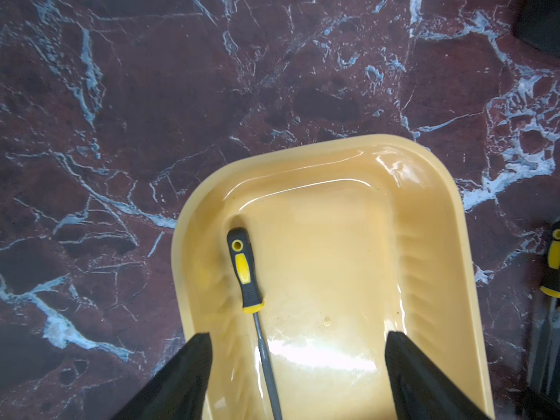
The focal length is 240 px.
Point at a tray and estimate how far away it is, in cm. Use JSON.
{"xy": [348, 209], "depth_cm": 19.2}
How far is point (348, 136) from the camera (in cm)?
19.5
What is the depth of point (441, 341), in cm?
16.6
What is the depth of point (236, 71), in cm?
18.6
